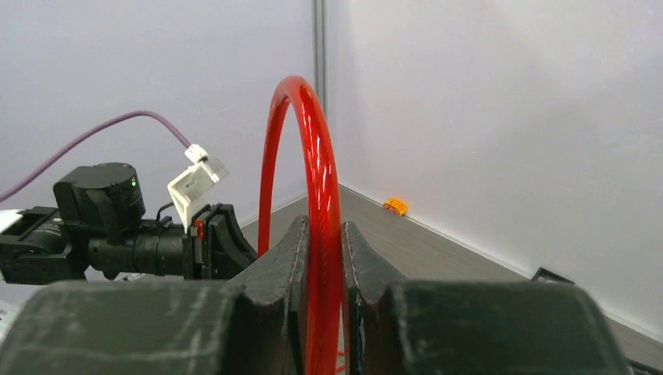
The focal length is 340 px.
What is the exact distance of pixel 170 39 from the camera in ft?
2.279

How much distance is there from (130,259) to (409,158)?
27.62 inches

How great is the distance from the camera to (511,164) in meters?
0.711

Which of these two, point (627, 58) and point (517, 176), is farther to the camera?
point (517, 176)

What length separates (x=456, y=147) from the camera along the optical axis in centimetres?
78.9

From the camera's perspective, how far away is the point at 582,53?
564 millimetres

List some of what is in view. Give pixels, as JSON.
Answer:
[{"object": "red cable", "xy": [313, 172]}]

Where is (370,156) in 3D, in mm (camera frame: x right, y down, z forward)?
(108, -94, 994)

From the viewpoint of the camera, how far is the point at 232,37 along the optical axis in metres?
0.786

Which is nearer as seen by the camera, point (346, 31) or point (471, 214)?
point (471, 214)

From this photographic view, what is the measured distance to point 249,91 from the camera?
87.0 cm

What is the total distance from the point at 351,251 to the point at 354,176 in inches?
38.26

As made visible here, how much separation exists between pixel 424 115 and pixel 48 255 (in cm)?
74.1

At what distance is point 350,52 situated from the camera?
0.913 meters

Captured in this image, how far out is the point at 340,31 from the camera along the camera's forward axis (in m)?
0.911

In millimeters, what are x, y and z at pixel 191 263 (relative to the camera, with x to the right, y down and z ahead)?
(-145, 77, 345)

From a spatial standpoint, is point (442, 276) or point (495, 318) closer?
point (495, 318)

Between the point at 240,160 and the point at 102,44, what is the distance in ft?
1.310
